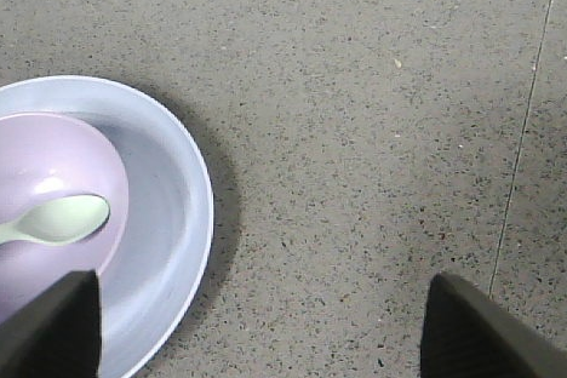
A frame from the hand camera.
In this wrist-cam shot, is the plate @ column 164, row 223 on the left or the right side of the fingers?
left

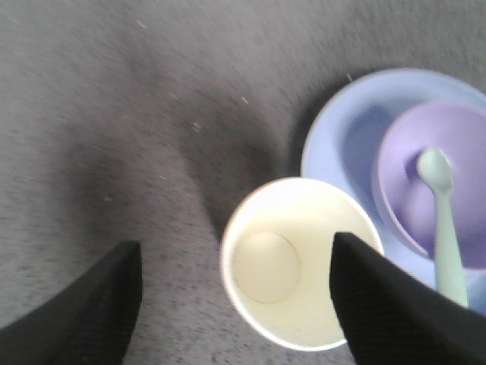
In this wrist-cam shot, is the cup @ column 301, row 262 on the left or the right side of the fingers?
right

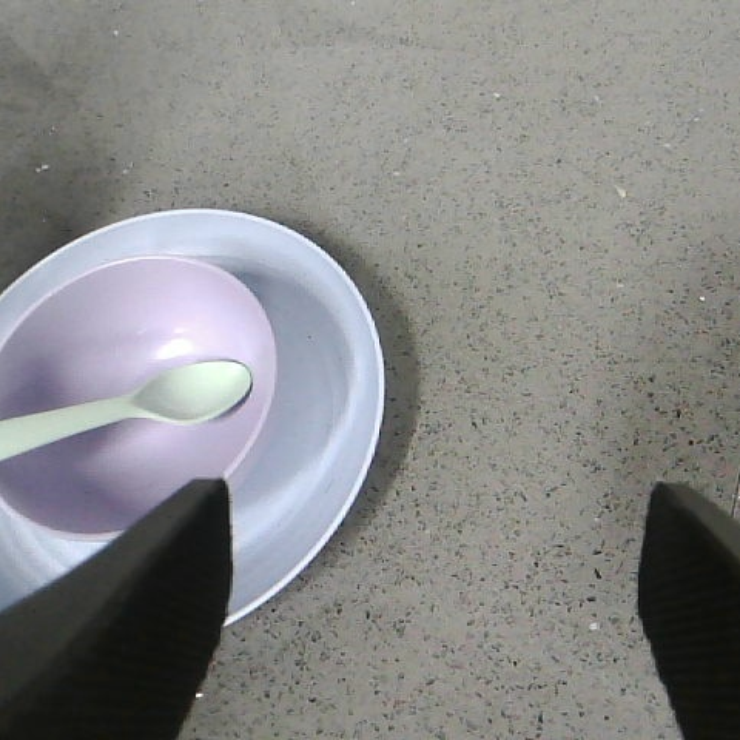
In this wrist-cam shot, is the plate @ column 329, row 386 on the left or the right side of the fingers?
left

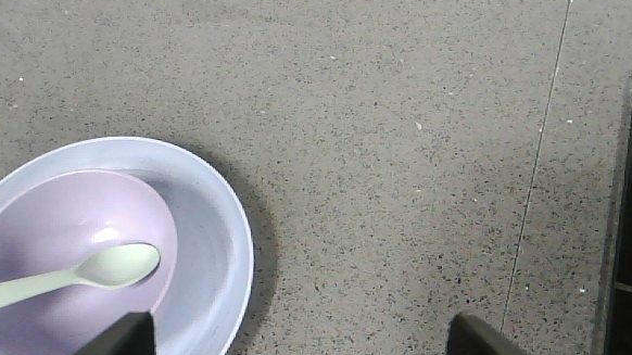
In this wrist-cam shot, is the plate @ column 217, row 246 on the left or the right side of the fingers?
left

